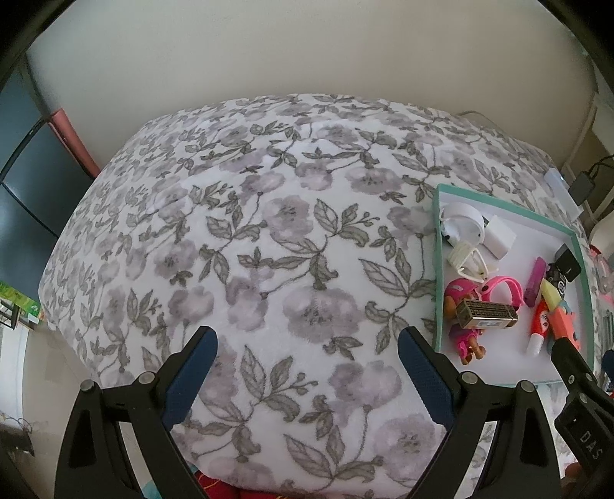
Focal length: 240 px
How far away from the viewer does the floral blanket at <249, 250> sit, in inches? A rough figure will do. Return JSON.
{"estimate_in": 11}

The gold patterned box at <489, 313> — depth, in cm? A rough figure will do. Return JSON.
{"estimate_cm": 15}

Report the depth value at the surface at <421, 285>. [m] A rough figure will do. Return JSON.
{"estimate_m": 0.23}

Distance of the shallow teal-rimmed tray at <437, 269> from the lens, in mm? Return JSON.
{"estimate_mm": 222}

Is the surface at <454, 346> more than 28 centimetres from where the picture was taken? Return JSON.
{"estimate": false}

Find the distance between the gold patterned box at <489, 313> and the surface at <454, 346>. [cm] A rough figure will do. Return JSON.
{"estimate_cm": 6}

